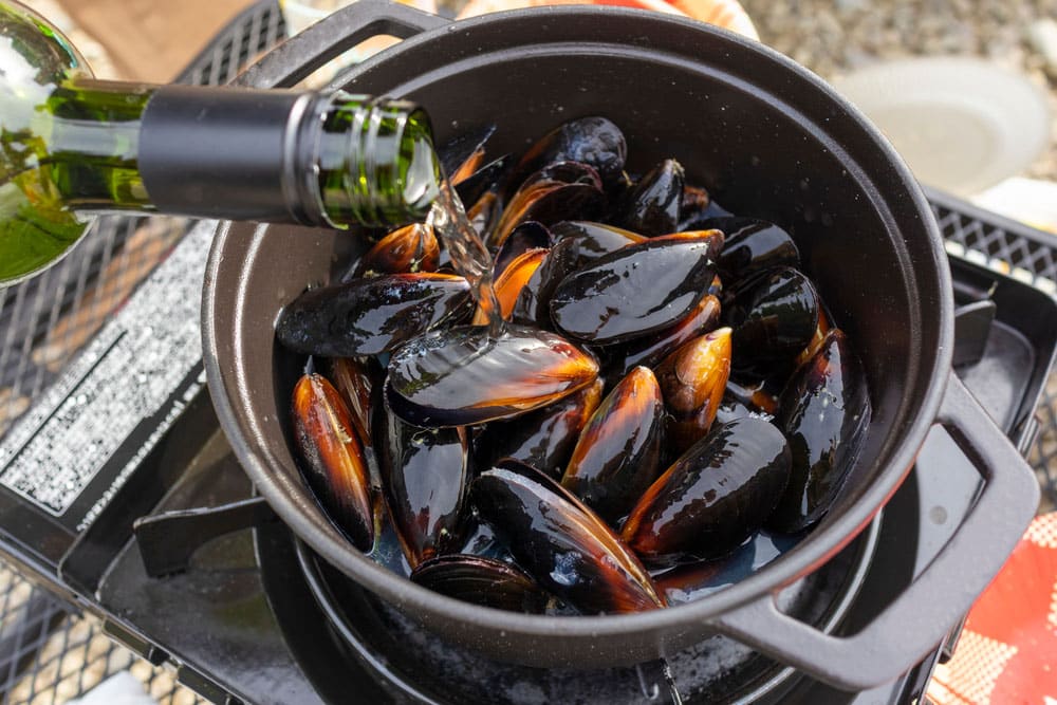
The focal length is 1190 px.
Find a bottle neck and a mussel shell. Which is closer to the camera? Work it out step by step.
Bottle neck: at (241, 154), depth ≈ 28.7 cm
Mussel shell: at (483, 374), depth ≈ 37.1 cm
Compare the depths: 28.7 < 37.1
Closer to the camera: bottle neck
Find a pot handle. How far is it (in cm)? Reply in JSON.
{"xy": [929, 588], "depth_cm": 30.0}
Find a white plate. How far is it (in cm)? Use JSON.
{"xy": [954, 118], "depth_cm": 68.2}
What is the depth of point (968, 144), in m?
0.688
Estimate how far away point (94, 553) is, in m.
0.415
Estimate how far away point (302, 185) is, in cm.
29.3
